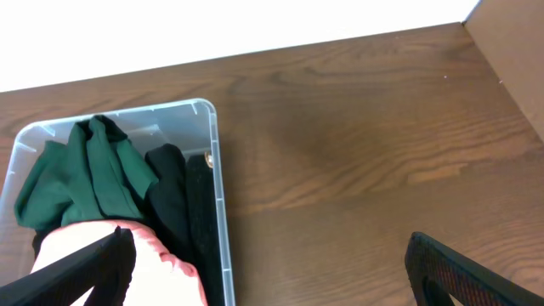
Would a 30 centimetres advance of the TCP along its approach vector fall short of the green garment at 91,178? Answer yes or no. no
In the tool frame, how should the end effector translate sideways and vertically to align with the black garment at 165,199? 13.1 centimetres left; 12.4 centimetres down
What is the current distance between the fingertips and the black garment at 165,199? 27.9 centimetres
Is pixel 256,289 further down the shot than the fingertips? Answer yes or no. yes
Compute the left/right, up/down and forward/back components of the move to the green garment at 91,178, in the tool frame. 20.9 centimetres left; 8.9 centimetres down; 20.4 centimetres forward
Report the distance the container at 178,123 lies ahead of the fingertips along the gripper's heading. 32.9 centimetres
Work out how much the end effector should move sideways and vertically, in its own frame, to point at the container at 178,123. 14.1 centimetres left; 6.5 centimetres down
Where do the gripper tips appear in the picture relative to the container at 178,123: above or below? below
